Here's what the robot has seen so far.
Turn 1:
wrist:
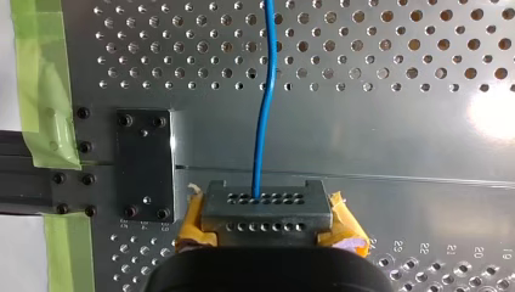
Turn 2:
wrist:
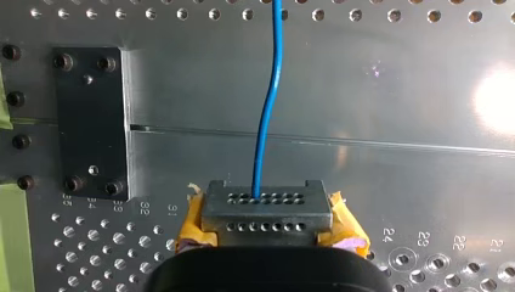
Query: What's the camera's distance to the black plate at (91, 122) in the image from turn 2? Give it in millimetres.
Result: 241 millimeters, roughly.
